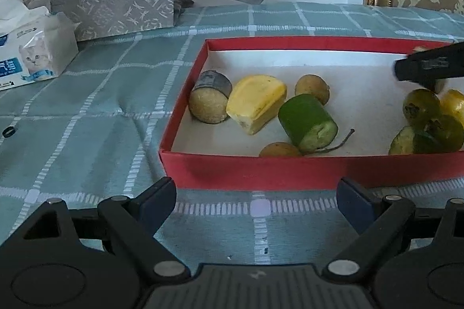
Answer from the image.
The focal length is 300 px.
Q: In a left-right mirrored copy of the photo, which side of the tissue pack is the green cucumber chunk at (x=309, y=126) on, left or right? Answer in JSON.
A: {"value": "left"}
Q: Does `assert z(the tissue pack) >= z(the green cucumber chunk)` pass, with z the distance along the camera's optical axis? Answer in JSON.
A: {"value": "yes"}
Q: Suppose the green cucumber chunk is pushed on its left side, camera view. Does it slide toward the tissue pack? Answer in JSON.
A: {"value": "no"}
Q: Scanning this photo from bottom to top, which of the green cucumber chunk or the tissue pack do you reach last? Answer in JSON.
A: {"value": "the tissue pack"}
Q: With one ping from a sonar on the camera, would it pick up the echo off the green cucumber chunk before the one off the tissue pack? Answer in JSON.
A: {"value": "yes"}
